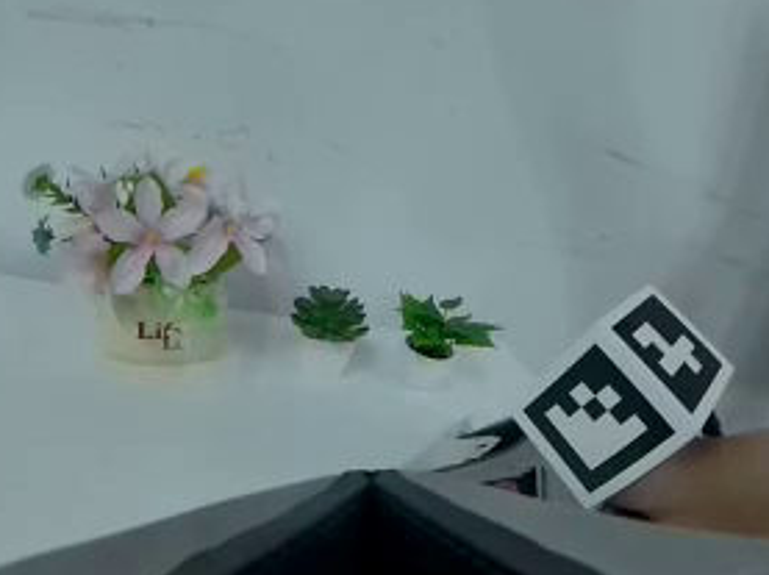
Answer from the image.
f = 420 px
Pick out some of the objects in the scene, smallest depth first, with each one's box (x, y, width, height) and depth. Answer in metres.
- black and white marker: [516, 289, 217, 217], 0.156 m
- small green potted plant: [291, 286, 78, 95], 0.385 m
- small green potted plant: [400, 294, 100, 95], 0.402 m

